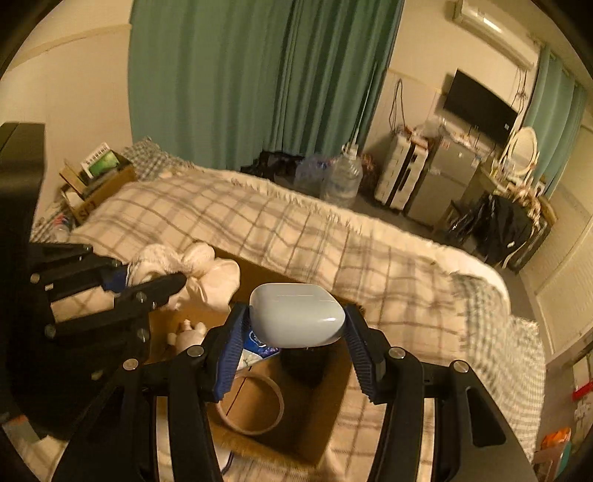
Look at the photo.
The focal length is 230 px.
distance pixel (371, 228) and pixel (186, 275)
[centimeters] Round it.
Best guess: 55 cm.
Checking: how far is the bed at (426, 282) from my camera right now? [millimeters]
Estimated at 361 mm.
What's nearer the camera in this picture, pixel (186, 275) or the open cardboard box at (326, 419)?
Pixel (186, 275).
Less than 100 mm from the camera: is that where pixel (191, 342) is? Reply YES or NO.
NO.
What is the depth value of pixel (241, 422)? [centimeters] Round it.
Maybe 21 cm.
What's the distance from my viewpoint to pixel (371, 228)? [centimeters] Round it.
Somewhere near 61 cm.
